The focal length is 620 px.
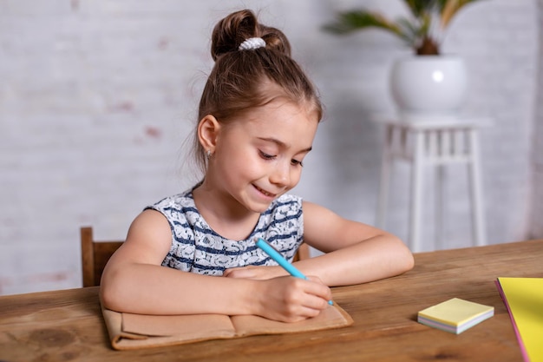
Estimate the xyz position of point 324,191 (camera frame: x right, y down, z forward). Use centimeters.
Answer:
(24, 5, 285)

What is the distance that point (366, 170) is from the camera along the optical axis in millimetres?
2914

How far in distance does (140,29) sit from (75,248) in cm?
92

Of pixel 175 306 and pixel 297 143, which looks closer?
pixel 175 306

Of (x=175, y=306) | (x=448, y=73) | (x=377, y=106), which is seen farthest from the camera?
(x=377, y=106)

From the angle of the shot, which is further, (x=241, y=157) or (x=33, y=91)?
(x=33, y=91)

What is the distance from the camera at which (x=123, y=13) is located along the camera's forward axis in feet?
8.04

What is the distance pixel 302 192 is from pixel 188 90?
2.26 ft

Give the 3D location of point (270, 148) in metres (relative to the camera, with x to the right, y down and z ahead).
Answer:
(0.00, -0.06, 1.06)

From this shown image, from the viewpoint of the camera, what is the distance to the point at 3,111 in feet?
7.75

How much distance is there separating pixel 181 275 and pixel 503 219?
2733 mm

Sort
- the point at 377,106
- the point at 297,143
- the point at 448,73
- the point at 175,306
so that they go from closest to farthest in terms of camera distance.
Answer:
1. the point at 175,306
2. the point at 297,143
3. the point at 448,73
4. the point at 377,106

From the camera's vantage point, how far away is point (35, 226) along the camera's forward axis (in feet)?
8.11

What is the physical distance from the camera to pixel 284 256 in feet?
4.19

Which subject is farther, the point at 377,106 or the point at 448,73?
the point at 377,106

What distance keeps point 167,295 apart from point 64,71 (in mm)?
1791

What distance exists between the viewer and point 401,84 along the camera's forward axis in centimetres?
239

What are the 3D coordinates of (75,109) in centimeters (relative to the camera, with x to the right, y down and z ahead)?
(-77, -28, 245)

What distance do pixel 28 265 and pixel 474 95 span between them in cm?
219

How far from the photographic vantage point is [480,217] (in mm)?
2496

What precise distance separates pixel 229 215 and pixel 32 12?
157 cm

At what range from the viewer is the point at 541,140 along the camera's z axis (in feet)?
10.4

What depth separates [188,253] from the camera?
1152mm
